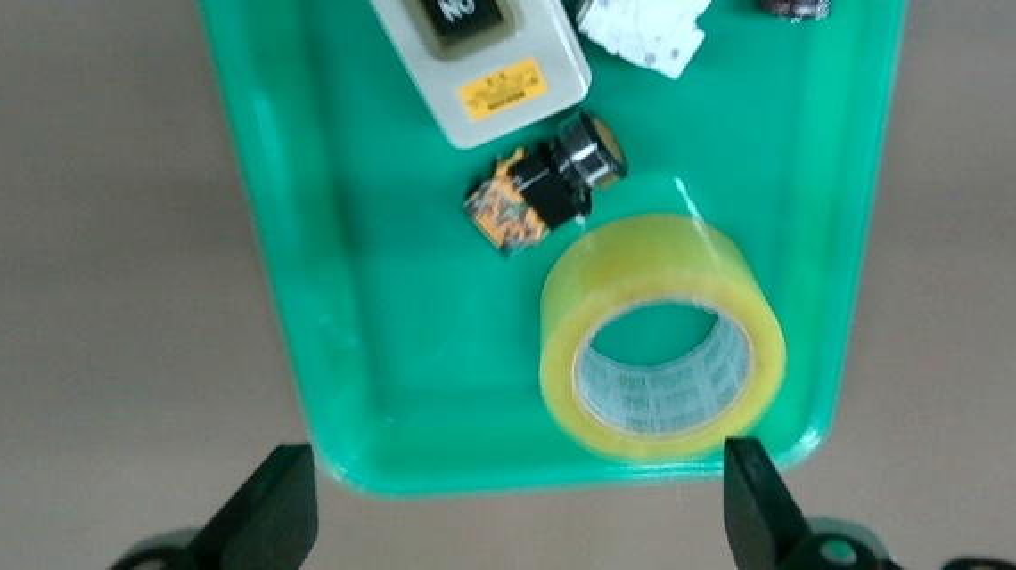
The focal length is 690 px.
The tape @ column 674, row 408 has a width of 10 cm.
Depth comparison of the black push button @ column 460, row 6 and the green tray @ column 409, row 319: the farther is the green tray.
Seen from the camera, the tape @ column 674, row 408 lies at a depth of 34 cm.
